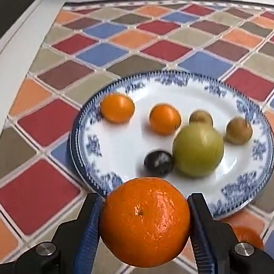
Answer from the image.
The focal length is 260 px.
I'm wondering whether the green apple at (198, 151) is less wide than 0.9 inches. Nope.
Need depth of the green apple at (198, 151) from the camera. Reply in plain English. Estimated at 8.8 inches.
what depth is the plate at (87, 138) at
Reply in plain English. Estimated at 10.6 inches.
